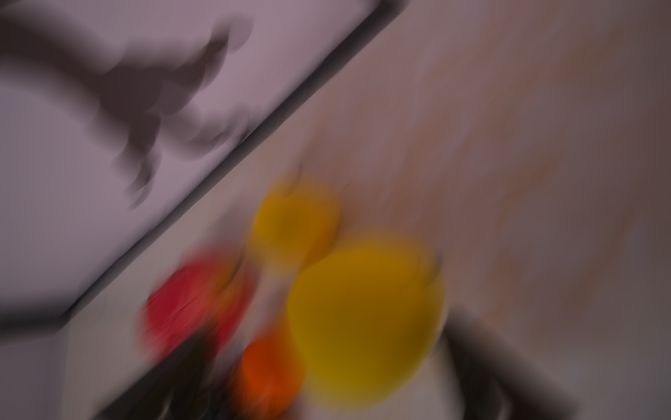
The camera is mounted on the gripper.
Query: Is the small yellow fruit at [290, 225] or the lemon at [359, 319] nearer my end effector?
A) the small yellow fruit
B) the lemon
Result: B)
